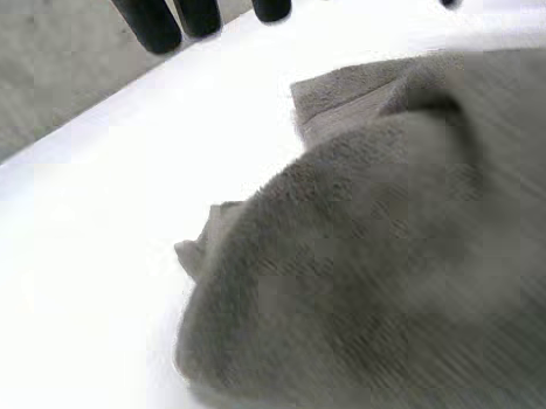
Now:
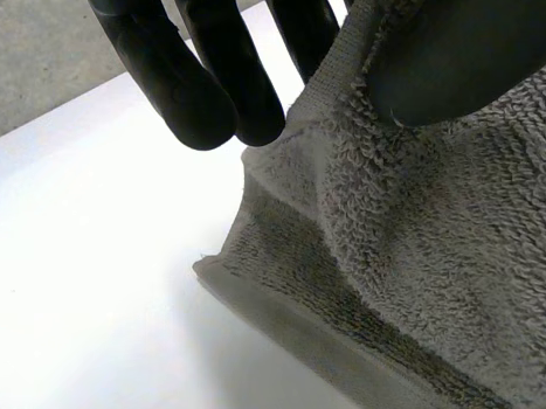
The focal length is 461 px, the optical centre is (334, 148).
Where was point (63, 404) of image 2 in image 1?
out of view
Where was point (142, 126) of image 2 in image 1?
[4, 226]
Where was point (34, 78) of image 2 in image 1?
out of view
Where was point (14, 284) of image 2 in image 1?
out of view
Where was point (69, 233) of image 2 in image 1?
out of view
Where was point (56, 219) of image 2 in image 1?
out of view
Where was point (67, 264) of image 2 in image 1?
out of view
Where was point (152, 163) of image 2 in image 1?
[14, 261]
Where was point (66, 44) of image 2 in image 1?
out of view
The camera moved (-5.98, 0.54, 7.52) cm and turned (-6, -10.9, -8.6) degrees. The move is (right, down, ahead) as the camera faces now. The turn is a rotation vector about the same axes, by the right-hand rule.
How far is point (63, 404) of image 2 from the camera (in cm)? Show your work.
Match in image 1: out of view, so can't triangulate
Depth ≈ 22.7 cm
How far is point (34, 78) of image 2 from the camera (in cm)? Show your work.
Match in image 1: out of view, so can't triangulate
Depth ≈ 59.9 cm
